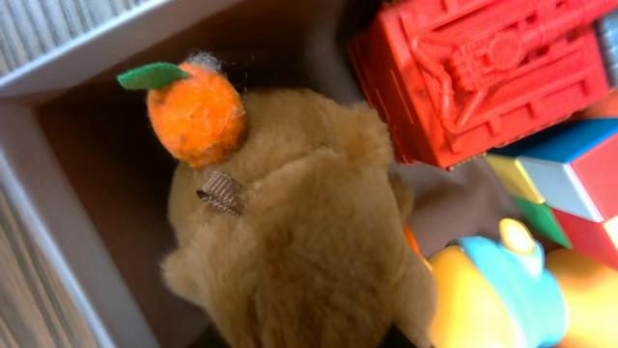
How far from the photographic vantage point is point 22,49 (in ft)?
0.481

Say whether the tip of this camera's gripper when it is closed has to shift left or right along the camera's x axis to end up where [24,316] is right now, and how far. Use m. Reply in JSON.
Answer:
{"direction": "left", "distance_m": 0.153}

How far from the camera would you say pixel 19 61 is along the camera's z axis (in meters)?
0.147

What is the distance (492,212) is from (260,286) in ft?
0.444

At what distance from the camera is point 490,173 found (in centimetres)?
15.2

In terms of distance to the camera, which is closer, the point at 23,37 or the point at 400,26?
the point at 400,26

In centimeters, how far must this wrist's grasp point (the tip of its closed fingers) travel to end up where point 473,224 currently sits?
10.5

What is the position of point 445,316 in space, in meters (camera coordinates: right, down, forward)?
(0.044, 0.045, 0.098)

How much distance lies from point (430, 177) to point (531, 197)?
0.042 meters

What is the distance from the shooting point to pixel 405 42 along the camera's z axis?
3.19 inches

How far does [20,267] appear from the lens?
0.164 metres

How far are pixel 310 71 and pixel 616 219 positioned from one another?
0.409ft

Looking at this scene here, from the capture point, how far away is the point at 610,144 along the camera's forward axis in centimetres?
9.6

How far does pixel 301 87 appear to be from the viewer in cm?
14.6

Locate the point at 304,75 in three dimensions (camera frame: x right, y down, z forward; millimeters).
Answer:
(-1, -45, 145)

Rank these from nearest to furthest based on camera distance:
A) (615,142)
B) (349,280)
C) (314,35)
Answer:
(349,280)
(615,142)
(314,35)

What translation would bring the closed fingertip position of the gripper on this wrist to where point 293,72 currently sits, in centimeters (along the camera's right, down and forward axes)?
(-0.6, -8.1, 5.1)

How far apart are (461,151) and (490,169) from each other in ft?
0.276

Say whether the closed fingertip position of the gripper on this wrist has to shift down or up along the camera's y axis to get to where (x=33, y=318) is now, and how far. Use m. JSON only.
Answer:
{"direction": "down", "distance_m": 0.044}

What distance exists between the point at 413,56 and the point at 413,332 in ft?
0.215

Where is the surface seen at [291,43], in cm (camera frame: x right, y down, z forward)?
(-0.7, -5.9, 14.3)

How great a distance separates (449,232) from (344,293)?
11.2 centimetres

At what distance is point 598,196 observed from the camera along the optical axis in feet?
0.326

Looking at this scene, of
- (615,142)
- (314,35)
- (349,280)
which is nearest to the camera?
(349,280)

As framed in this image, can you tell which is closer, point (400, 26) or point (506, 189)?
point (400, 26)

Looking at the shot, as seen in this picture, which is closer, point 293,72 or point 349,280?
point 349,280

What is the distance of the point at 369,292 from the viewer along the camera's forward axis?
0.217 feet
